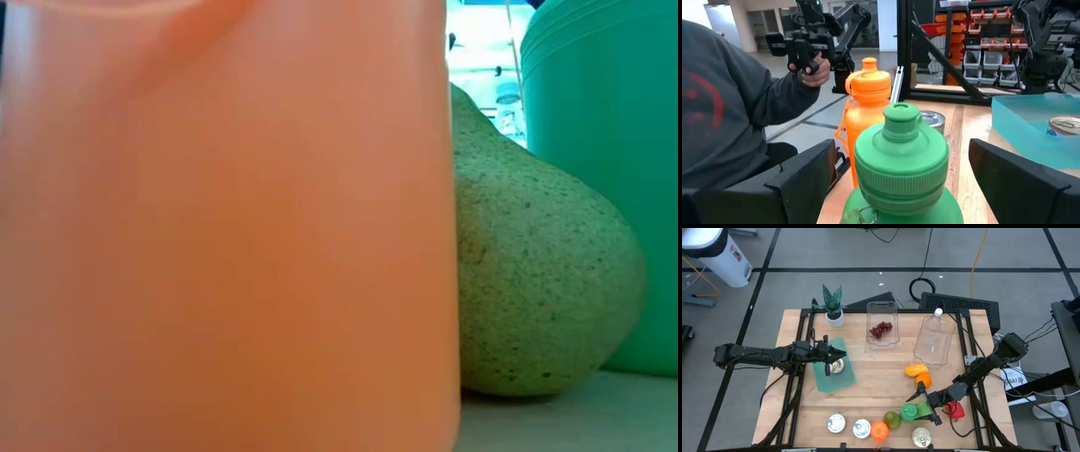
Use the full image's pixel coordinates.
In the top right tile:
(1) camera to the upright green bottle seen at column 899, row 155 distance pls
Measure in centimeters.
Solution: 8.9 centimeters
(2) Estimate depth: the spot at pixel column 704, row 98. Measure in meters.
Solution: 0.447 meters
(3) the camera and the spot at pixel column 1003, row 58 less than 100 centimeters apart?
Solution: No
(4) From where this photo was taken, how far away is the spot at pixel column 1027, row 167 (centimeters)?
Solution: 7.1 centimeters
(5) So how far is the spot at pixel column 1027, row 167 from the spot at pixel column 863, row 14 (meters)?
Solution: 0.777 meters
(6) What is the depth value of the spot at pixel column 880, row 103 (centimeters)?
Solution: 23.2 centimeters
